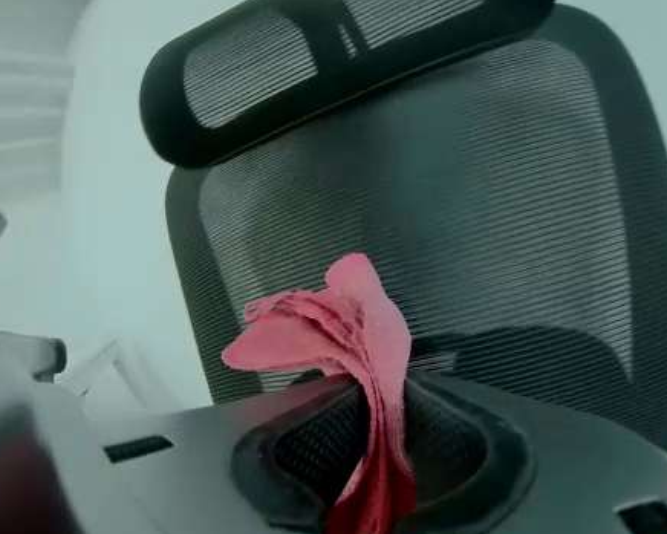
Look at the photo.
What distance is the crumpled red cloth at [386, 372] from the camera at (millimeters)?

93 millimeters

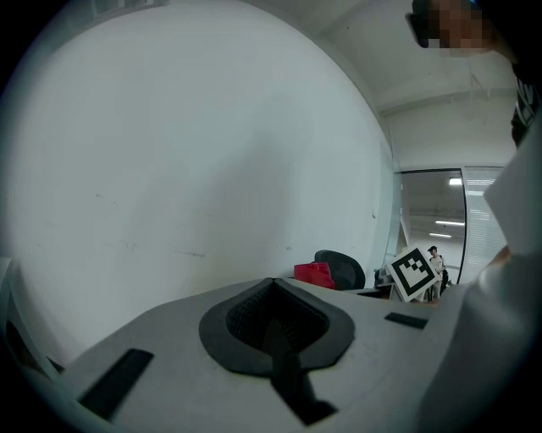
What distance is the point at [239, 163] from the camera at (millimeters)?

322 millimeters

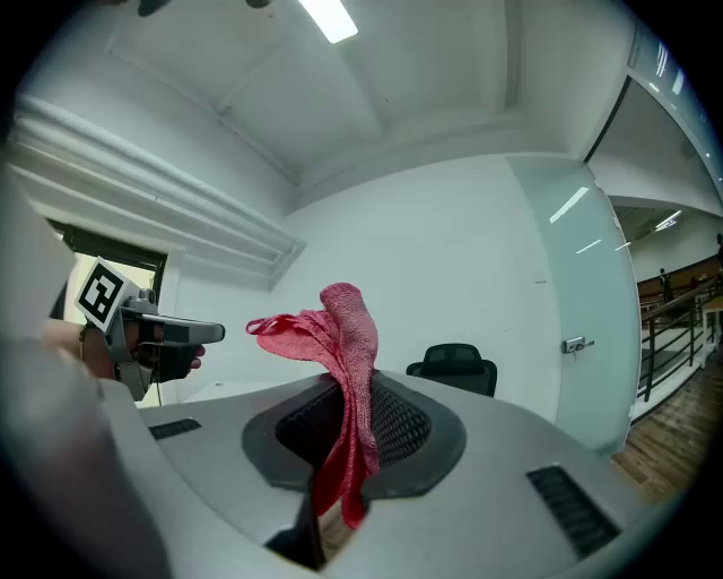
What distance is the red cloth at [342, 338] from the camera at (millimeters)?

99 millimeters

